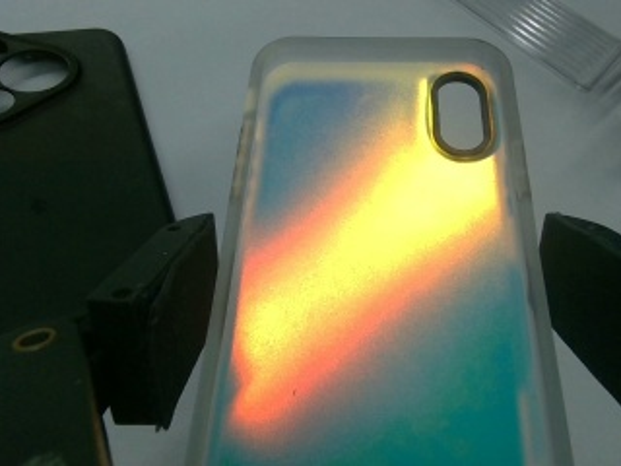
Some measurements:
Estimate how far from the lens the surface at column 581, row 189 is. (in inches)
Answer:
9.2
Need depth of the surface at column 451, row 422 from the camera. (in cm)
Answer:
7.1
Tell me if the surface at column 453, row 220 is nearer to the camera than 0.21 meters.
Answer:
yes
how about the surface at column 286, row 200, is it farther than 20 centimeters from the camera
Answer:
no
